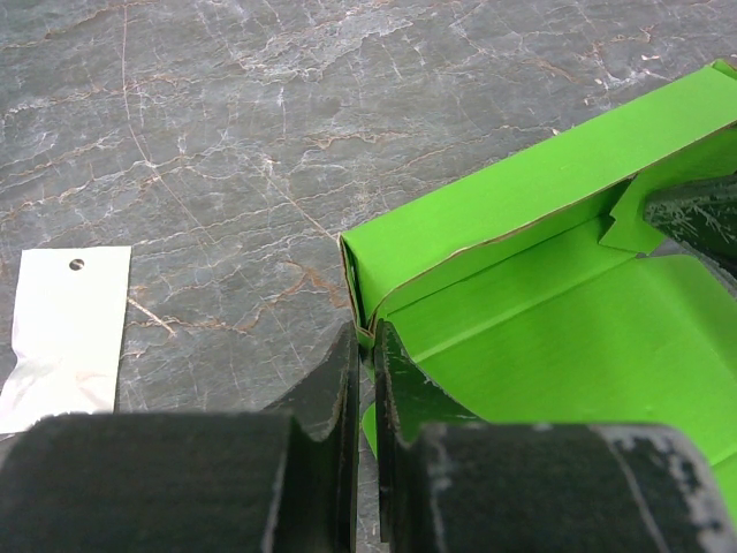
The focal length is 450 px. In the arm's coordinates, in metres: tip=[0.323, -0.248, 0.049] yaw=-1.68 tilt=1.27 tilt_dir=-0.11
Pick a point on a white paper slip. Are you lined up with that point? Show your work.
White paper slip: at (73, 290)
Spot straight below the gripper: (368, 336)
Error right in the picture ≈ -0.129 m
Error up in the picture ≈ 0.031 m
Picture right, in the arm's axes = (cos(yaw), sin(yaw)) = (cos(-1.68), sin(-1.68)) = (-0.109, -0.994)
Picture up, in the arm's axes = (-sin(yaw), cos(yaw)) = (0.994, -0.109)
Move = error right × picture right + error up × picture up = -0.129 × (-0.109, -0.994) + 0.031 × (0.994, -0.109) = (0.045, 0.125) m
Goal = tip + move = (0.323, -0.248) + (0.045, 0.125) = (0.368, -0.123) m
Length of the move = √(0.045² + 0.125²) = 0.133 m
Lined up (within 0.02 m)? 0.133 ≥ 0.02, so no
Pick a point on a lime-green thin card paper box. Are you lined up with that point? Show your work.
Lime-green thin card paper box: at (510, 279)
Spot straight below the gripper: (368, 336)
Error right in the picture ≈ 0.060 m
Error up in the picture ≈ 0.033 m
Picture right, in the arm's axes = (cos(yaw), sin(yaw)) = (cos(-1.68), sin(-1.68)) = (-0.109, -0.994)
Picture up, in the arm's axes = (-sin(yaw), cos(yaw)) = (0.994, -0.109)
Move = error right × picture right + error up × picture up = 0.060 × (-0.109, -0.994) + 0.033 × (0.994, -0.109) = (0.026, -0.063) m
Goal = tip + move = (0.323, -0.248) + (0.026, -0.063) = (0.349, -0.311) m
Length of the move = √(0.026² + (-0.063)²) = 0.068 m
Lined up (within 0.02 m)? 0.068 ≥ 0.02, so no
